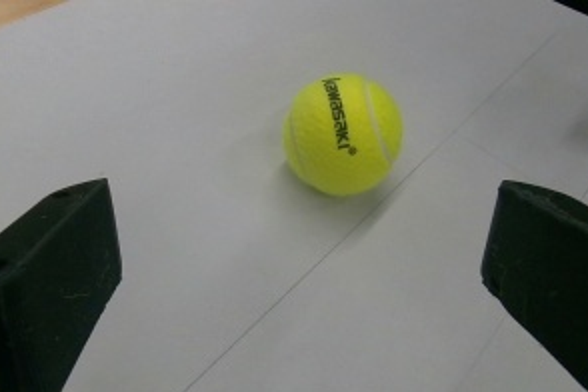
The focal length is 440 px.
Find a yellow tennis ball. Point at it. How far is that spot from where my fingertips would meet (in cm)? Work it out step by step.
Where the fingertips would meet: pixel (293, 221), depth ~ 10.8 cm
Yellow tennis ball: pixel (343, 127), depth ~ 21.7 cm
Ahead = object depth - fingertip depth = 21.7 - 10.8 = 10.9 cm
Right of the fingertips ~ 3.0 cm
Down from the fingertips ~ -5.2 cm
Distance = sqrt(ahead**2 + right**2 + down**2) = sqrt(10.9**2 + 3.0**2 + (-5.2)**2) = 12.4 cm
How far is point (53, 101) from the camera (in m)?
0.28
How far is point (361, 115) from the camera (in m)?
0.22
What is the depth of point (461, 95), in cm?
33.3
